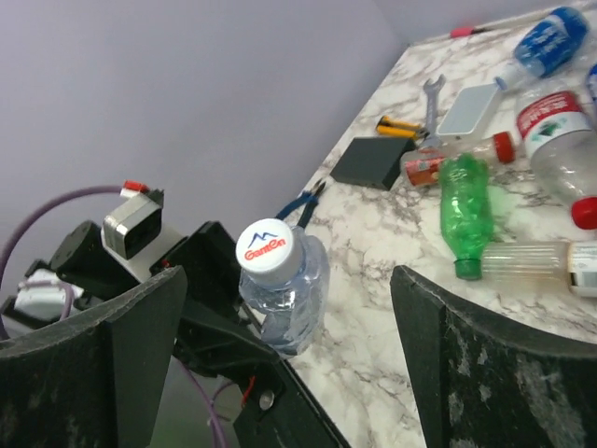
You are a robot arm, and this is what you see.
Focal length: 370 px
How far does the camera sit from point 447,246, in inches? I'd estimate 19.4 inches.
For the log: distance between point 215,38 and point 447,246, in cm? I'd say 59.9 centimetres.
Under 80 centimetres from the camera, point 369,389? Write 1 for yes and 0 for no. 1
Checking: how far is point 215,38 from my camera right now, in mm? Approximately 730 millimetres.
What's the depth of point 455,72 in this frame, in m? I'd estimate 0.693 metres.
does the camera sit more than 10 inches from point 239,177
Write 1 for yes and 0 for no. 1
